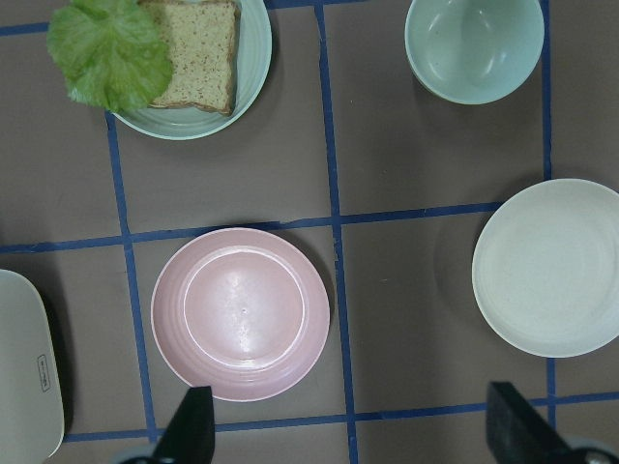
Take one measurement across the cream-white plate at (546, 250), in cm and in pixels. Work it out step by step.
True size: about 19.9 cm
Edges: (545, 182), (545, 356)
Apparent size = 356 - 182 = 174 px
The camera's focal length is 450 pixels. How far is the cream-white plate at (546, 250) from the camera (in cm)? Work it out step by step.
Depth = focal length * true size / apparent size = 450 * 19.9 / 174 = 51.5 cm
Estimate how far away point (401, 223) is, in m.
0.519
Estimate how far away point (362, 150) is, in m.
0.510
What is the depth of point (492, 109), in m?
0.504
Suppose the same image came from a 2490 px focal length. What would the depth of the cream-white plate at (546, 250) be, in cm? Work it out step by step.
Depth = focal length * true size / apparent size = 2490 * 19.9 / 174 = 284.8 cm
